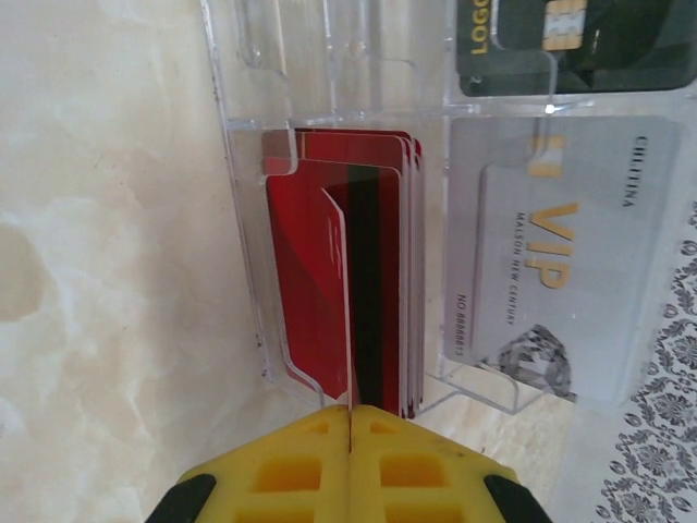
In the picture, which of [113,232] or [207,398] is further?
[207,398]

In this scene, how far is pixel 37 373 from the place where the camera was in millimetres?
118

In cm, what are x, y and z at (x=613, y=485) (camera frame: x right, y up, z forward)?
(27.8, -23.0, 44.4)

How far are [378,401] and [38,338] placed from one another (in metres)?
0.099

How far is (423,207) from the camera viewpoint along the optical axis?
115 mm

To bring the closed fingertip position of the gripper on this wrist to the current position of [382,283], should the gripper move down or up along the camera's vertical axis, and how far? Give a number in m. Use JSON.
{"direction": "up", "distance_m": 0.030}

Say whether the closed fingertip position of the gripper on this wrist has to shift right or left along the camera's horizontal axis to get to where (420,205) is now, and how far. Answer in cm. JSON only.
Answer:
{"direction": "right", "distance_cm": 1.8}

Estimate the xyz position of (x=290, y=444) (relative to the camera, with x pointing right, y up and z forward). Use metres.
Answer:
(-0.010, -0.030, 0.073)

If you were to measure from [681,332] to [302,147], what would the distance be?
415mm

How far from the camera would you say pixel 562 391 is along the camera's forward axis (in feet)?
0.462

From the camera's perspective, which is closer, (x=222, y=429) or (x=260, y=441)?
(x=260, y=441)

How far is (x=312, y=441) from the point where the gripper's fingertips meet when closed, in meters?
0.021

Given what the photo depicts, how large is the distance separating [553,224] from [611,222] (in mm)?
14

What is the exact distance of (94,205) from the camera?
0.115m

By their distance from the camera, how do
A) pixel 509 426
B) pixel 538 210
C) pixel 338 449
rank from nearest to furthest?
pixel 338 449
pixel 538 210
pixel 509 426

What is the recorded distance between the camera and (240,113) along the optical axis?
132 millimetres

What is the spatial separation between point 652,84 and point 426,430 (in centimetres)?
9.7

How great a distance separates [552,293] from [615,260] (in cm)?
2.0

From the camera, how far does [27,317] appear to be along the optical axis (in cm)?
11.3

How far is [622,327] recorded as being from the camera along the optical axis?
0.408 ft

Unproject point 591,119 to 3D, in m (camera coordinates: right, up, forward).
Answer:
(0.062, 0.038, 0.109)

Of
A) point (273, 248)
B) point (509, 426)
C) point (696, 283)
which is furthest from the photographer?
point (696, 283)

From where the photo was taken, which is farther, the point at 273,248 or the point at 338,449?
the point at 273,248

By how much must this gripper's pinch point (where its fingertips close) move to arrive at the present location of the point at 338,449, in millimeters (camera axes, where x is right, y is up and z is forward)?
(-2, 5, -23)

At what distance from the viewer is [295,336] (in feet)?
0.509

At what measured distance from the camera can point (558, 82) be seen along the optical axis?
10.9 cm
